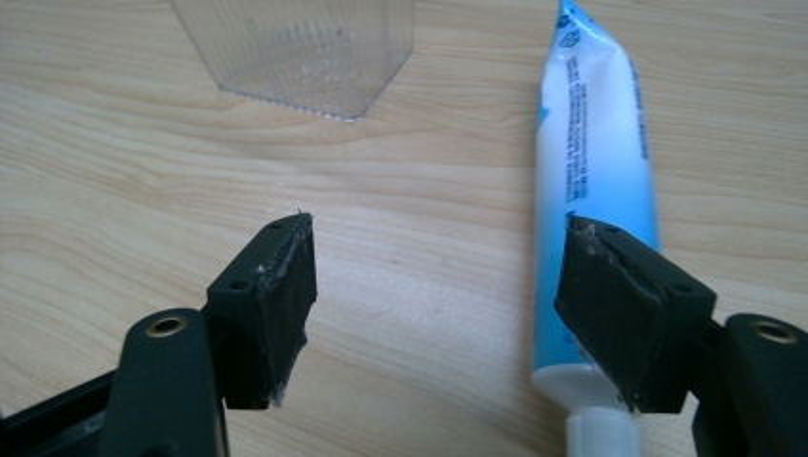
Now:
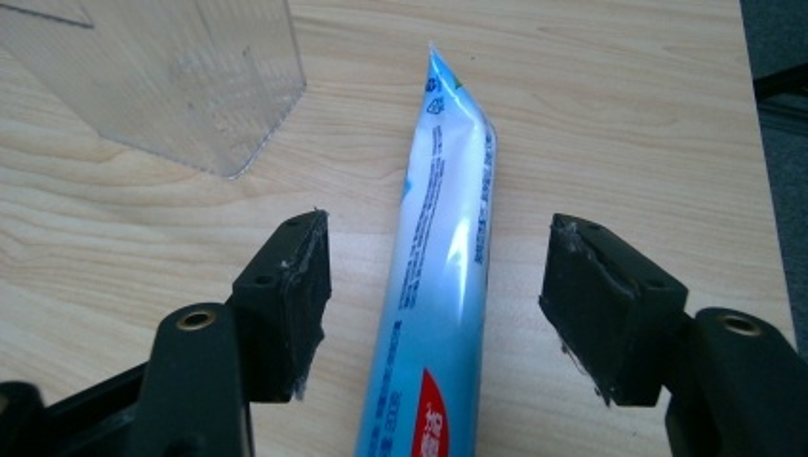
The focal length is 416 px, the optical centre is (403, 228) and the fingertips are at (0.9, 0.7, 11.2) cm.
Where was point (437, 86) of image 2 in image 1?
[570, 22]
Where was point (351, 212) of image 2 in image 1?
[476, 148]
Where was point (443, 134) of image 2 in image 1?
[579, 63]
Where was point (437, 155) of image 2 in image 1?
[575, 82]
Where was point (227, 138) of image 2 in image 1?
[342, 89]
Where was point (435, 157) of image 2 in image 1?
[573, 83]
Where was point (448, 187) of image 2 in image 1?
[596, 103]
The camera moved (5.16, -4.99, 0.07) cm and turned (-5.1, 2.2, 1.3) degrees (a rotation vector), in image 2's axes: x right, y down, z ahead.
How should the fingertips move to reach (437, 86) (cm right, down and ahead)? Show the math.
In image 1: (570, 22)
Lens distortion: small
Corrected for the turn = (570, 22) rotated by (5.1, -2.2, -1.3) degrees = (554, -27)
Shift in x = 554 - 437 = 117 px
Pixels from centre = 554 - 403 = 151 px
Depth = (focal length * move right - pixels from centre * move ahead) / shift = (416 * 5.16 - 151 * 0.07) / 117 = (2146.56 - 10.57) / 117 = 2135.99 / 117 = 18.3 cm
Right of the camera = (x - centre x) * depth / focal length = (437 - 403) * 18.3 / 416 = 1.5 cm
Down from the camera = (y - centre y) * depth / focal length = (86 - 228) * 18.3 / 416 = -6.2 cm
From the fingertips = (right, down, depth) - fingertips = (1.5, -6.2, 18.3) - (0.9, 0.7, 11.2) = (0.6, -6.9, 7.1) cm
Between the fingers? no
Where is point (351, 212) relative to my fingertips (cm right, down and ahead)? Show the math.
In image 1: (476, 148)
Lens distortion: small
Corrected for the turn = (476, 148) rotated by (5.1, -2.2, -1.3) degrees = (459, 108)
Shift in x = 459 - 351 = 108 px
Pixels from centre = 459 - 403 = 56 px
Depth = (focal length * move right - pixels from centre * move ahead) / shift = (416 * 5.16 - 56 * 0.07) / 108 = (2146.56 - 3.92) / 108 = 2142.64 / 108 = 19.8 cm
Right of the camera = (x - centre x) * depth / focal length = (351 - 403) * 19.8 / 416 = -2.5 cm
Down from the camera = (y - centre y) * depth / focal length = (212 - 228) * 19.8 / 416 = -0.8 cm
From the fingertips = (right, down, depth) - fingertips = (-2.5, -0.8, 19.8) - (0.9, 0.7, 11.2) = (-3.4, -1.5, 8.6) cm
Between the fingers? no
